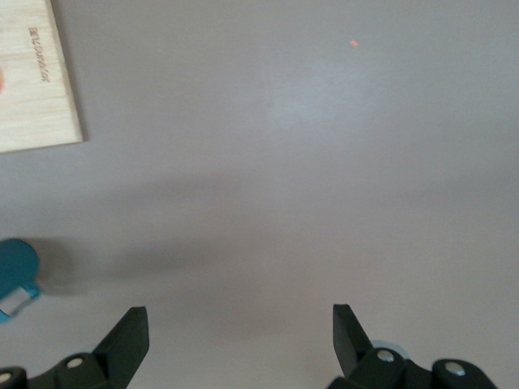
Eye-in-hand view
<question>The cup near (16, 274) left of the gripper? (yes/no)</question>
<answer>yes</answer>
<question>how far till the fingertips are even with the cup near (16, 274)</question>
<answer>around 10.6 in</answer>
